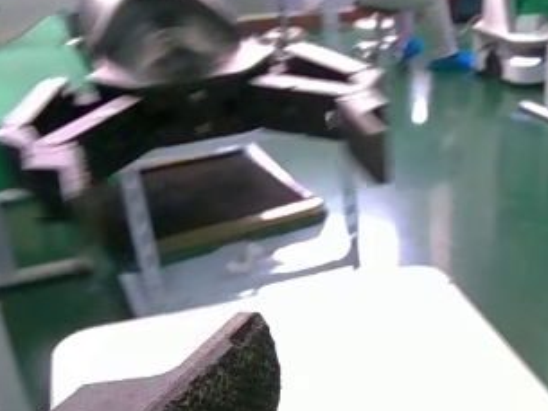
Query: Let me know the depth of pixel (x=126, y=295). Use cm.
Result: Around 257.6 cm.
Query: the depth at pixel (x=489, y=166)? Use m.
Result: Its depth is about 3.387 m.
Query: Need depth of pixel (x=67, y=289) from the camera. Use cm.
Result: I'd estimate 266.0 cm.
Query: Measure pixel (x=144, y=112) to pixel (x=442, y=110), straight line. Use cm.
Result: Roughly 392.4 cm in a straight line.
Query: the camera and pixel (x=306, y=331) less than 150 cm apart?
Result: Yes
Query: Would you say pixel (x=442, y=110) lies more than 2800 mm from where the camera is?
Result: Yes
